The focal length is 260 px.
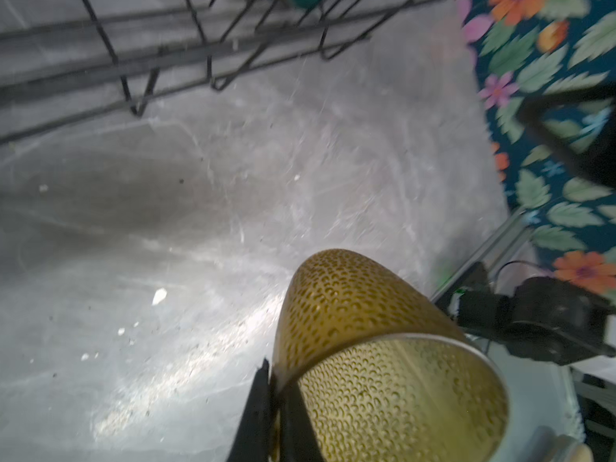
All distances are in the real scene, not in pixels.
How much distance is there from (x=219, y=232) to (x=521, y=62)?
2.049ft

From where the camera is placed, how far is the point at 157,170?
212 millimetres

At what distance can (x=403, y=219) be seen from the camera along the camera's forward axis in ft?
1.298

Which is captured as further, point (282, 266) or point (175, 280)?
point (282, 266)

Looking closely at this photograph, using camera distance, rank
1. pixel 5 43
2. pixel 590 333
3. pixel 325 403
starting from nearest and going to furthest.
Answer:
pixel 325 403, pixel 5 43, pixel 590 333

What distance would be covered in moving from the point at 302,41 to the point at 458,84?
32.9 centimetres

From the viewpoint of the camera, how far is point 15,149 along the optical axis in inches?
6.30

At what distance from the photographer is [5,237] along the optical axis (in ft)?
0.509

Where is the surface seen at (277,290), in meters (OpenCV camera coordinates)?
(-0.034, 0.059, 0.273)

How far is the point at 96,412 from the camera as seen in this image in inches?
7.09

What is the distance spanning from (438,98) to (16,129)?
528 mm

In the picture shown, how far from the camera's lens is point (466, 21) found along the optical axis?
0.565 metres

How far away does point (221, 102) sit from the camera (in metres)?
0.248

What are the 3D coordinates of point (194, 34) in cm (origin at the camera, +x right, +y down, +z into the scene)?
(-10.5, -17.0, 23.4)

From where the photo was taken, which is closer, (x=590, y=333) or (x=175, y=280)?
(x=175, y=280)

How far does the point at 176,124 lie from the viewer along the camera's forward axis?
0.223m

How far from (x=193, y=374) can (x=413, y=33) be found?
1.712 feet

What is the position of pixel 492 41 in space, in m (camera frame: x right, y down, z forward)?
(0.346, -0.336, 0.552)

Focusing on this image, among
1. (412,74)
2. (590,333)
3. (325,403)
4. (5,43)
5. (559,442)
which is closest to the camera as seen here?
(325,403)

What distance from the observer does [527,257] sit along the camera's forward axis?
2.005 ft

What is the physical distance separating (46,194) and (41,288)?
0.062m

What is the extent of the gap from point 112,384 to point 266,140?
243 mm
